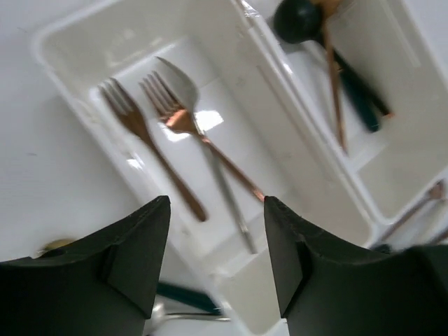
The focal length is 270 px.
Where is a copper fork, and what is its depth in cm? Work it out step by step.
Location: (127, 110)
Edges: (104, 82), (206, 215)
Span in the image = sqrt((206 - 104)^2 + (215 - 82)^2) = 168 px
Physical span: about 16.4 cm
Depth = focal length * physical span / span in the image = 270 * 16.4 / 168 = 26.4 cm
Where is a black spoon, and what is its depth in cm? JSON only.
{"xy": [297, 17], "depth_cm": 26.8}
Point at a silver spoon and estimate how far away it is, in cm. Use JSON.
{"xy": [159, 316], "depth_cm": 27.8}
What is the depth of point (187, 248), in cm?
19.5
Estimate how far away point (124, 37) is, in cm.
22.5
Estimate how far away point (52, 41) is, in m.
0.180
